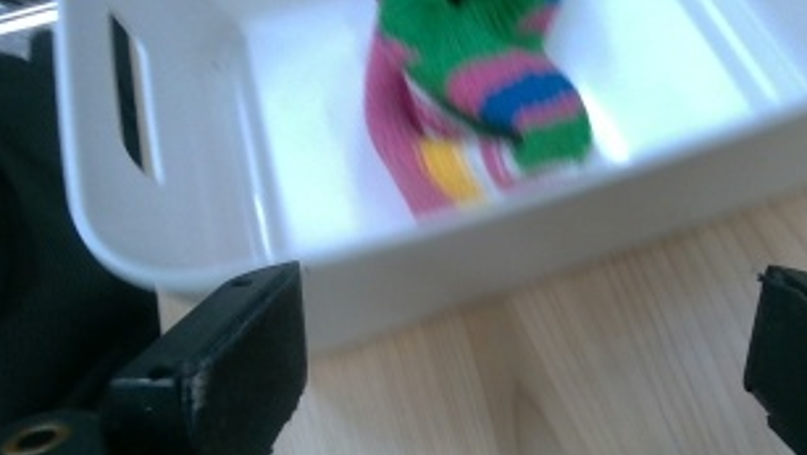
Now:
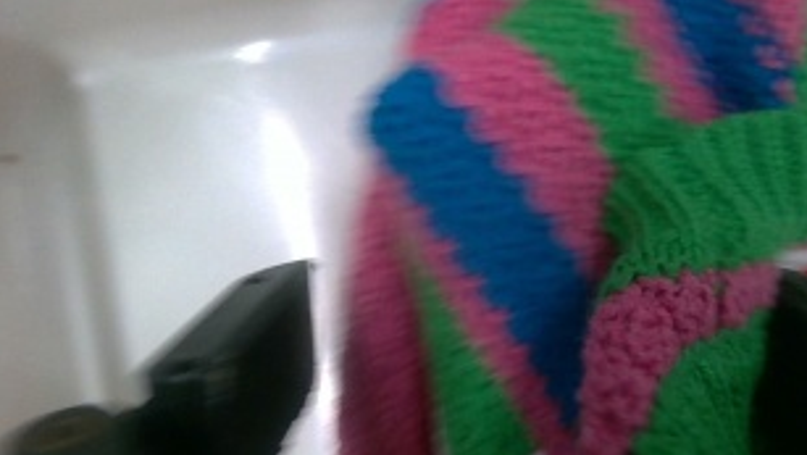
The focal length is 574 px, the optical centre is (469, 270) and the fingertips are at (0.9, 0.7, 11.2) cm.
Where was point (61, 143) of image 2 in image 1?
[238, 61]
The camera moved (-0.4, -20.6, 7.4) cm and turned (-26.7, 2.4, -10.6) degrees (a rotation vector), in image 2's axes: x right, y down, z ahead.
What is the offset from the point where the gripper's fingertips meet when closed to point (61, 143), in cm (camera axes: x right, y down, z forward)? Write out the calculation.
Same point in image 1: (238, 61)
Lens distortion: small
Corrected for the turn = (238, 61) rotated by (26.7, -2.4, 10.6) degrees = (202, -418)
Shift in y = -418 - 143 = -561 px
Pixels from centre = -418 - 270 = -688 px
Depth = (focal length × move down - pixels from centre × move ahead) / shift = (574 × (-20.6) - (-688) × 7.4) / (-561) = (-11824.4 - (-5091.2)) / (-561) = -6733.2 / (-561) = 12.0 cm
Right of the camera = (x - centre x) × depth / focal length = (61 - 469) × 12.0 / 574 = -8.5 cm
Down from the camera = (y - centre y) × depth / focal length = (143 - 270) × 12.0 / 574 = -2.7 cm
From the fingertips = (right, down, depth) - fingertips = (-8.5, -2.7, 12.0) - (0.9, 0.7, 11.2) = (-9.4, -3.4, 0.8) cm
If I closed now, would that point be between the fingertips? no
